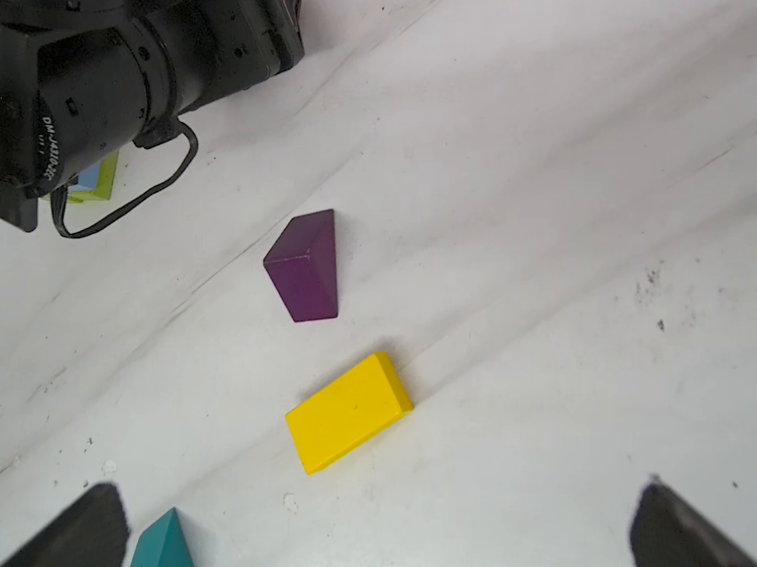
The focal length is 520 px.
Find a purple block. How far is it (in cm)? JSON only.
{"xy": [302, 254], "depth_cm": 26.9}
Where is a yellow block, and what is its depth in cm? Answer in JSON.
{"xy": [364, 400], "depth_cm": 25.4}
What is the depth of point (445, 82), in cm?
28.7
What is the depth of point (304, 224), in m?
0.298
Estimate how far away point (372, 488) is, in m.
0.259
